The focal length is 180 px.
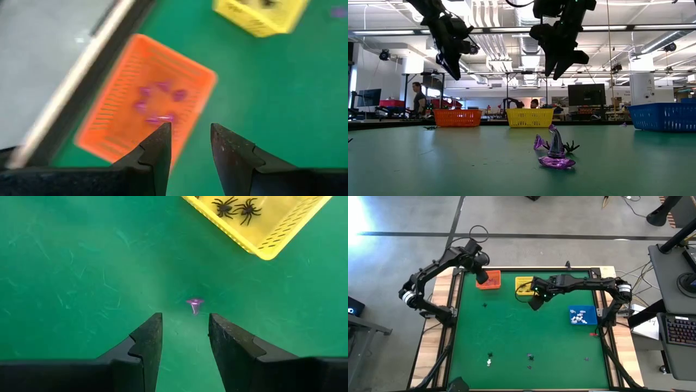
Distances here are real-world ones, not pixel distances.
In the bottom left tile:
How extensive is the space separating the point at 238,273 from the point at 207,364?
128 mm

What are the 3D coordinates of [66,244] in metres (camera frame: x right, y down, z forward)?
(-0.162, -0.073, 0.268)

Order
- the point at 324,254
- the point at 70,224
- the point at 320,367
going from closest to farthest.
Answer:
the point at 320,367 < the point at 324,254 < the point at 70,224

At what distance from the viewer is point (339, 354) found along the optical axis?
21.4 centimetres

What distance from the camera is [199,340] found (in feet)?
0.788

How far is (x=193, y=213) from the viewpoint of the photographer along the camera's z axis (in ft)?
0.776

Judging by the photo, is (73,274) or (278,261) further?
(73,274)

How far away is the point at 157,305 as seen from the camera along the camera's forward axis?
9.76 inches

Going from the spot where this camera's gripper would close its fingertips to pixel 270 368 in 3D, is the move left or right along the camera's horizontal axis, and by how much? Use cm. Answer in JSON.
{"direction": "right", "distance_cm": 1.8}

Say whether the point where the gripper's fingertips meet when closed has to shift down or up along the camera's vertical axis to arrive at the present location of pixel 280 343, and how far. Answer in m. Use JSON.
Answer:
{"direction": "down", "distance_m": 0.045}

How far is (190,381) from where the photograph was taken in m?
0.244

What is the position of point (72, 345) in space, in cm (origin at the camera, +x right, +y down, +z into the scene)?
(-15.6, 8.0, 27.1)

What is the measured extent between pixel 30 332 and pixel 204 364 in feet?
0.915

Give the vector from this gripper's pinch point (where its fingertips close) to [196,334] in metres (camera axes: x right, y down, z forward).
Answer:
(0.019, 0.038, 0.132)

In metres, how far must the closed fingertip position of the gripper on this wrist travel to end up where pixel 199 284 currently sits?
0.135

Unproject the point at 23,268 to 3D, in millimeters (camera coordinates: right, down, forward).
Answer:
(-242, -40, 281)

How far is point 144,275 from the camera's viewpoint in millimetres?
250

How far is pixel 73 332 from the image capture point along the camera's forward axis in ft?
0.888

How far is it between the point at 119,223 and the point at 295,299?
25.6cm

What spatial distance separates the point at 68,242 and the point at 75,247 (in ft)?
0.045

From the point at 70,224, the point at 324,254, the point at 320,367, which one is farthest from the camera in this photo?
the point at 70,224

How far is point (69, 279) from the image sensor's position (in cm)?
26.9

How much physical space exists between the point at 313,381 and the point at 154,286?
22.0 cm

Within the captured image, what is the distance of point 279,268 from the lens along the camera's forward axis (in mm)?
221

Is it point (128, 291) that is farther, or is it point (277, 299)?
point (128, 291)

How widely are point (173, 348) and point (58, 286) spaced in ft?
0.651

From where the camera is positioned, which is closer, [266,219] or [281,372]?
[281,372]
